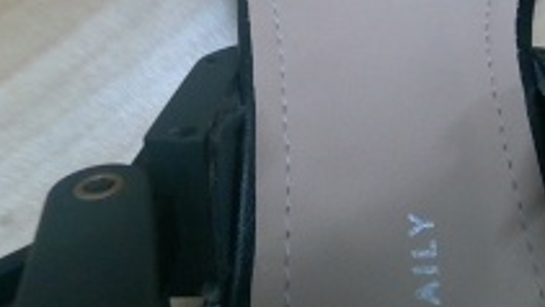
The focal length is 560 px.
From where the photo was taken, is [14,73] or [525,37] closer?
[525,37]

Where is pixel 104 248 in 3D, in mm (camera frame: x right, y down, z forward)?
(-18, 10, 66)

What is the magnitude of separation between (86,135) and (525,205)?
9.1 centimetres

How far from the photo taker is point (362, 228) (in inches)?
3.25

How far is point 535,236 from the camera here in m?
0.079

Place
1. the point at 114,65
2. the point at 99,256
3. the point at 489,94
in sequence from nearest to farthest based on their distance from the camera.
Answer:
1. the point at 99,256
2. the point at 489,94
3. the point at 114,65

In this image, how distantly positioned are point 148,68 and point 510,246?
0.281 ft

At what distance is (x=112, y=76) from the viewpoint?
0.423 feet

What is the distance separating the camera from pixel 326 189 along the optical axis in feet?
0.278

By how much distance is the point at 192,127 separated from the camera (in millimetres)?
80

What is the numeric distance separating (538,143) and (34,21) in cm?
10.8

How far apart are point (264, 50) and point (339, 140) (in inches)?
0.77

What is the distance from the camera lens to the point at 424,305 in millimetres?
79

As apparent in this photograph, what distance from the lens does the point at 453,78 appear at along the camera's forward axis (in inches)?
3.42

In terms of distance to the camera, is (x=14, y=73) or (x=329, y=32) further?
(x=14, y=73)

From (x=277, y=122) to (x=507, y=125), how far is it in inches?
1.43

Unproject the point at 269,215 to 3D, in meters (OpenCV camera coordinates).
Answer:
(0.000, 0.009, 0.085)

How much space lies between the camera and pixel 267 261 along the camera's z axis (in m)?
0.083

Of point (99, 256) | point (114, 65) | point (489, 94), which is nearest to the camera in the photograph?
point (99, 256)

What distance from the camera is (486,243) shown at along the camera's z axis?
0.080 m

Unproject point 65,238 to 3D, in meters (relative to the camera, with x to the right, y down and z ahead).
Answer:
(-0.023, 0.009, 0.068)
